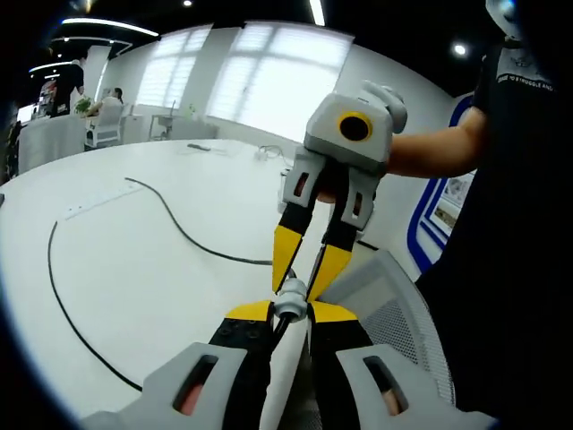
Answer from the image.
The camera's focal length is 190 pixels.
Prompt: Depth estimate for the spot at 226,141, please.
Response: 1.71 m or so.

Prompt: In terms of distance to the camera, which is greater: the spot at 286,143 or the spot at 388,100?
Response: the spot at 286,143

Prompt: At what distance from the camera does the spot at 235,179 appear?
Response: Somewhere near 0.82 m.

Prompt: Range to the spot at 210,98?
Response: Looks like 2.42 m.

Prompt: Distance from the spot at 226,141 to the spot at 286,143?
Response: Roughly 0.94 m in a straight line.

